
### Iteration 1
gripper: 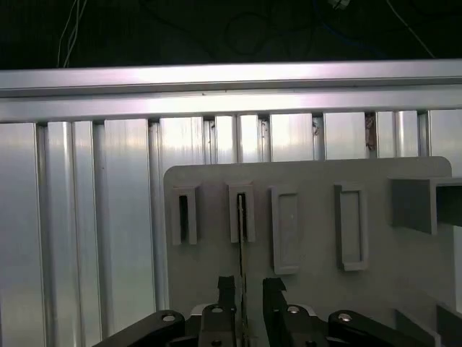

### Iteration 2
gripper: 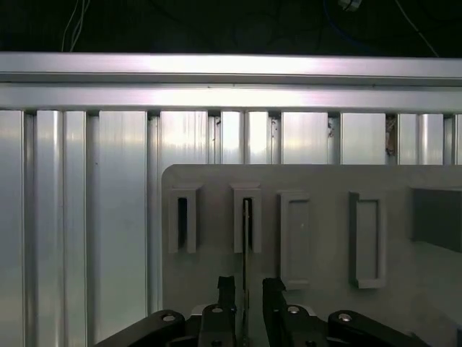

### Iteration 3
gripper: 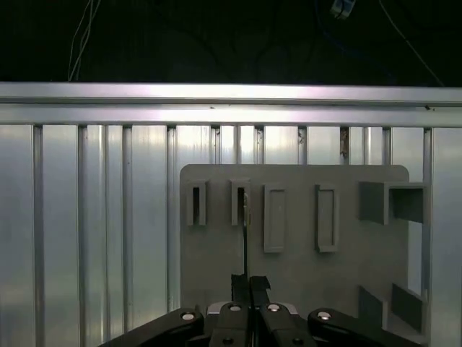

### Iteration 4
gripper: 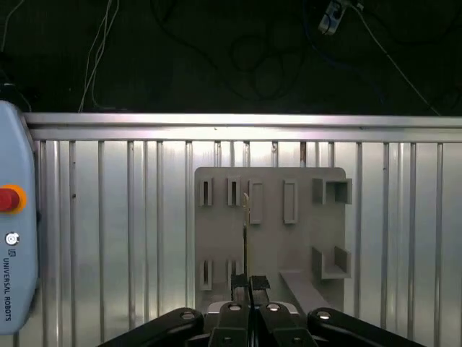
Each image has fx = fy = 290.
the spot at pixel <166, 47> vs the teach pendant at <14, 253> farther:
The spot at pixel <166, 47>
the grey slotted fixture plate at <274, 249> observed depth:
0.392m
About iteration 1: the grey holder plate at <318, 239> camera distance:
0.202m
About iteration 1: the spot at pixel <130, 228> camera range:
0.206m
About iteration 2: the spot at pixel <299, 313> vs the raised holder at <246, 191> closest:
The spot at pixel <299, 313>
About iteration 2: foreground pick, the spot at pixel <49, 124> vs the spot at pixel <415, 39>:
The spot at pixel <49, 124>
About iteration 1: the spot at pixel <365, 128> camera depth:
0.213m
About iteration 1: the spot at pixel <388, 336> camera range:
0.093m
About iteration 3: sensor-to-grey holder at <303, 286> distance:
0.256m
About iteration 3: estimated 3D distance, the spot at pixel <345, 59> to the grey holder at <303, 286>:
1.069m
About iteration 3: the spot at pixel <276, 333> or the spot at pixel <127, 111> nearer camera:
The spot at pixel <276, 333>
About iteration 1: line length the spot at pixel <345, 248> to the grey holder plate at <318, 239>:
0.019m
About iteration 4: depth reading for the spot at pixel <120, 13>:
1.186m
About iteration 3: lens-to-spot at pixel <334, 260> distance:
0.256m
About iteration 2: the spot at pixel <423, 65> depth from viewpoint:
0.192m
